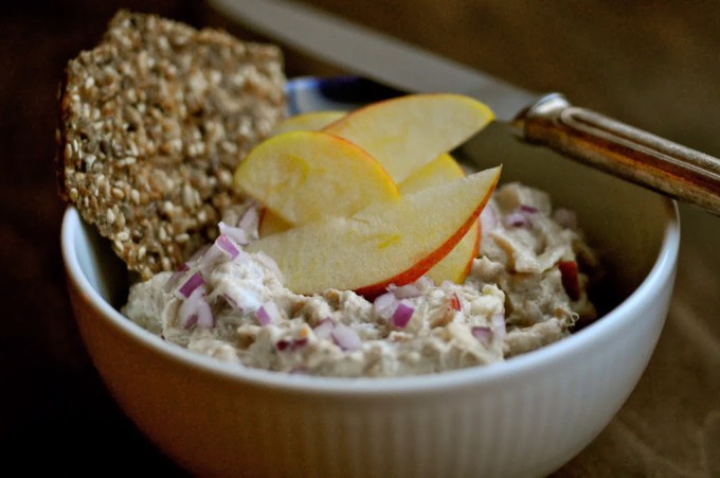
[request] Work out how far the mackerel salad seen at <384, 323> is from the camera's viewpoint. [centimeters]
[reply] Depth: 30.4 cm.
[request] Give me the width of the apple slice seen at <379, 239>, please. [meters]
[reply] 0.020 m or so.
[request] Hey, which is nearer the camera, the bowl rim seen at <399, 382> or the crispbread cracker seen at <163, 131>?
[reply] That would be the bowl rim.
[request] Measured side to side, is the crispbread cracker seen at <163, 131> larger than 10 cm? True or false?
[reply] False
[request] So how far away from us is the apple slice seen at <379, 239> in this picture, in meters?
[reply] 0.325 m from the camera.
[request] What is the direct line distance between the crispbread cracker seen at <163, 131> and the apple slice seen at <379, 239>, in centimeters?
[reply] roughly 8.0 cm
